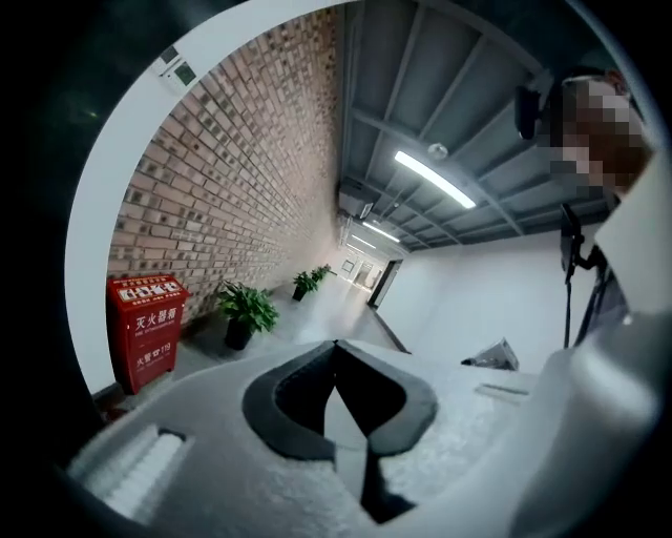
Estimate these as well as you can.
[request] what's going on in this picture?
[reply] it's a fisheye view from a gripper in a hallway with a brick wall on one side, potted plants and a red fire extinguisher box along it, and a person partly visible at the right with their face pixelated.
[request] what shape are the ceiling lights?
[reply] long, thin bars
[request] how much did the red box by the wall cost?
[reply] i can't tell its price from the photo.
[request] Between the brick wall near x=243, y=180 and pixel x=197, y=189, which is nearer the lens? Answer in a sentence.
[reply] Pixel x=197, y=189 and the brick wall near x=243, y=180 differ in depth, and the closer of them is pixel x=197, y=189.
